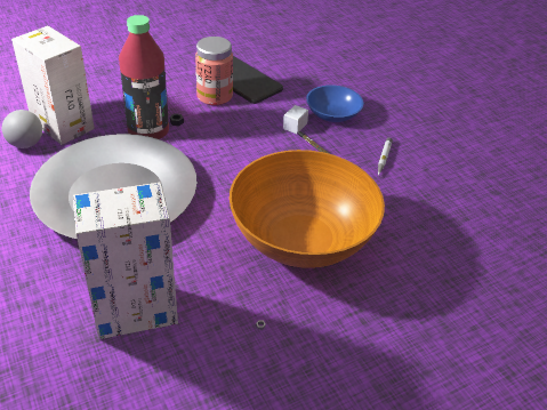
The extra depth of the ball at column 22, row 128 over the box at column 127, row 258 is 10.8 inches.
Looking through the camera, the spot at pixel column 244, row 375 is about 27.7 inches away.
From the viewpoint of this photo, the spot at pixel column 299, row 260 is 29.7 inches away.
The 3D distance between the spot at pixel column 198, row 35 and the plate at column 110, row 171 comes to 16.9 inches.
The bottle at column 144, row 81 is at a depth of 36.4 inches.
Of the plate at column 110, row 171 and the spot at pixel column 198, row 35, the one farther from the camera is the spot at pixel column 198, row 35.
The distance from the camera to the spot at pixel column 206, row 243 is 33.2 inches.
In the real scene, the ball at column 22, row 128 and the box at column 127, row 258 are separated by 15.2 inches, point to point.
